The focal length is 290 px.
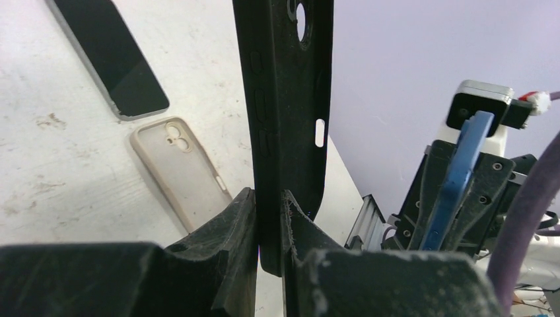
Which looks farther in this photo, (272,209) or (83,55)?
(83,55)

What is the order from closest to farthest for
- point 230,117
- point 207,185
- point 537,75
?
1. point 207,185
2. point 230,117
3. point 537,75

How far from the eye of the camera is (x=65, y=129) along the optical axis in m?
0.247

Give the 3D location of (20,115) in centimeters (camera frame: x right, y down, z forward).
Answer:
(-20.5, -3.7, 22.4)

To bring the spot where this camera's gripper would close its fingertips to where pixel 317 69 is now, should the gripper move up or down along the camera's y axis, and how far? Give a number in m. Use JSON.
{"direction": "up", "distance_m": 0.066}

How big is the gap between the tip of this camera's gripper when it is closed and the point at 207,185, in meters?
0.213

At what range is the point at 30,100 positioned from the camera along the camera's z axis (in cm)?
23.4

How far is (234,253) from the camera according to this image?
0.247ft

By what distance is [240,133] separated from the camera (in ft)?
1.464

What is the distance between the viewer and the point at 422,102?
68.7 centimetres

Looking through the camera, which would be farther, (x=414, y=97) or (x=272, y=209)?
(x=414, y=97)

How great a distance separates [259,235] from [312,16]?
106mm

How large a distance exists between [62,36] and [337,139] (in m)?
0.647

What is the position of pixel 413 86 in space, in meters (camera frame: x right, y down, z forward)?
(0.325, -0.183, 0.686)

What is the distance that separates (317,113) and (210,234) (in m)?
0.101

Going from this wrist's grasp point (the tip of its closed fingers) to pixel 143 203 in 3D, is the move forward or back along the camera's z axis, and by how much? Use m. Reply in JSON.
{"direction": "forward", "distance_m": 0.128}

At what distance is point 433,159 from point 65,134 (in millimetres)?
323

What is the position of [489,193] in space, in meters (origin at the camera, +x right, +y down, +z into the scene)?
(0.170, 0.025, 0.228)

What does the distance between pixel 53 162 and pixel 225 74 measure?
303 millimetres

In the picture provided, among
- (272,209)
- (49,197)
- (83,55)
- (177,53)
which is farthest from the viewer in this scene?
(177,53)

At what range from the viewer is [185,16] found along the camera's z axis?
0.450 m

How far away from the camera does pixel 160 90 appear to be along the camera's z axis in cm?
34.1

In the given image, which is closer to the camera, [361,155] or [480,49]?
[480,49]

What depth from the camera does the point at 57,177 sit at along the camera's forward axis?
0.228 metres

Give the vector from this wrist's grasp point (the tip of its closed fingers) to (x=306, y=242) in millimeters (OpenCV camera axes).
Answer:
(13, 6, -69)

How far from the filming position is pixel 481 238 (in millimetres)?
239

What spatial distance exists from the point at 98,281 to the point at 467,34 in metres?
0.782
